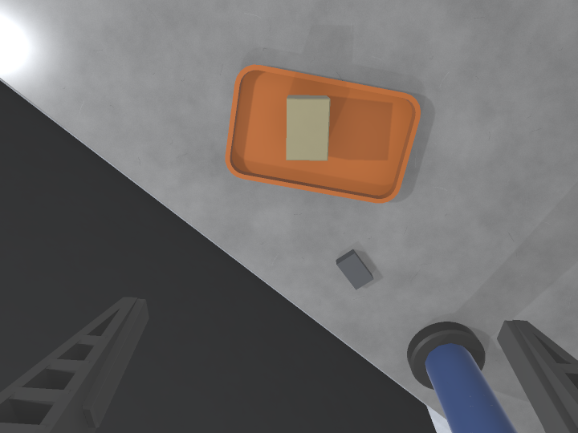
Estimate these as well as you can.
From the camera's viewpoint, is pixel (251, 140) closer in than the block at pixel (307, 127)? No
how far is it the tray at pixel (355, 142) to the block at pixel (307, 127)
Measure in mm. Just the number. 80
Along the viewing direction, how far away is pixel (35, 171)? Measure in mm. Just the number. 924
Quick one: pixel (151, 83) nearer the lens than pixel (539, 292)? Yes
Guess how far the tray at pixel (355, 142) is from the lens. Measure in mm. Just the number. 429
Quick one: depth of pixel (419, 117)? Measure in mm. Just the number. 407
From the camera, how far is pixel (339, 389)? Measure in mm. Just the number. 1122
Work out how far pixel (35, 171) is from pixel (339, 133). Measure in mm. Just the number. 796
